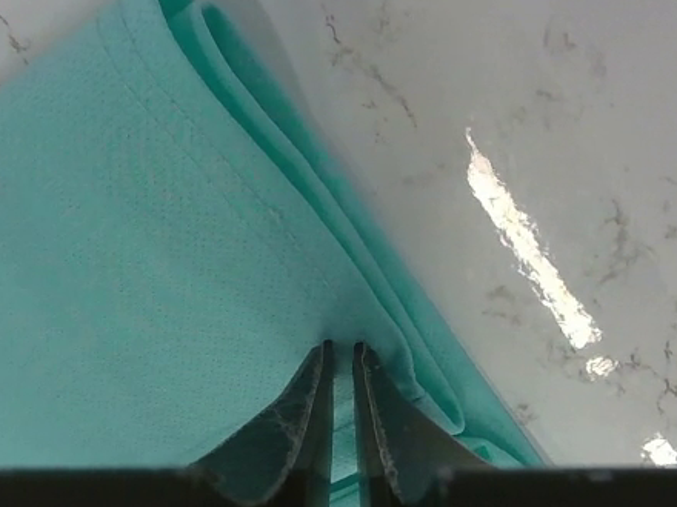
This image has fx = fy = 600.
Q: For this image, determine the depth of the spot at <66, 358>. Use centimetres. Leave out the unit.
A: 17.4
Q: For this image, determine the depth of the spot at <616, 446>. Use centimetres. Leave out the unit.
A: 15.4
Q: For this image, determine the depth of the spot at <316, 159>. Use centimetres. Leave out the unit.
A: 13.9
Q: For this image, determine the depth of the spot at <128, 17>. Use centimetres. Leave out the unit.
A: 13.2
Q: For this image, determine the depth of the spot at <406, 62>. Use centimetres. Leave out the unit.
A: 13.0
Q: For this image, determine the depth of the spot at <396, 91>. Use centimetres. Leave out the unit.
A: 13.2
